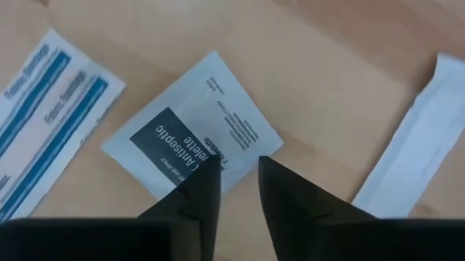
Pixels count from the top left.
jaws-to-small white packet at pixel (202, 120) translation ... Left 0.015 m, up 0.025 m, back 0.011 m
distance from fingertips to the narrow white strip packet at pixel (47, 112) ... 0.074 m
